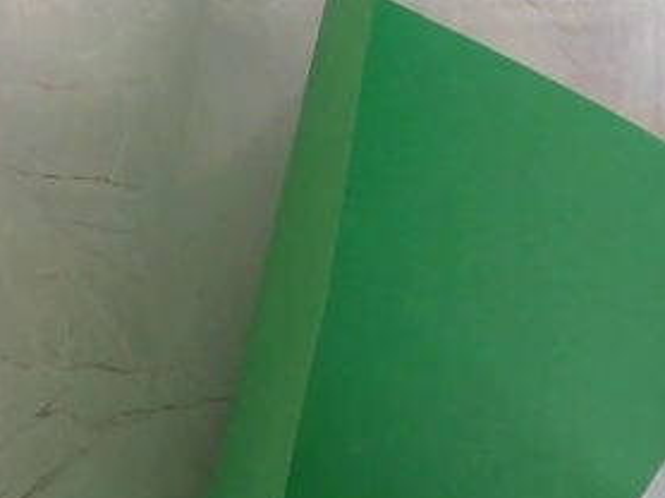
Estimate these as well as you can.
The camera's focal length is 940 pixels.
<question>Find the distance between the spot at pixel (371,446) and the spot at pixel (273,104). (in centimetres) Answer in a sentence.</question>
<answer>The estimated distance from the spot at pixel (273,104) to the spot at pixel (371,446) is 5.8 cm.</answer>
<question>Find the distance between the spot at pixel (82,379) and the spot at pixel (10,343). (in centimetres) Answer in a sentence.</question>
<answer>The estimated distance from the spot at pixel (10,343) to the spot at pixel (82,379) is 1.3 cm.</answer>
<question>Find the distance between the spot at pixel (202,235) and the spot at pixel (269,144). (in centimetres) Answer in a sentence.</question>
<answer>The estimated distance from the spot at pixel (269,144) to the spot at pixel (202,235) is 2.1 cm.</answer>
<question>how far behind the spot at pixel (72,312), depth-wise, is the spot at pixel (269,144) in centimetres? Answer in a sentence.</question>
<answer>Subtracting the depth of the spot at pixel (72,312) from that of the spot at pixel (269,144) gives 3.0 cm.</answer>
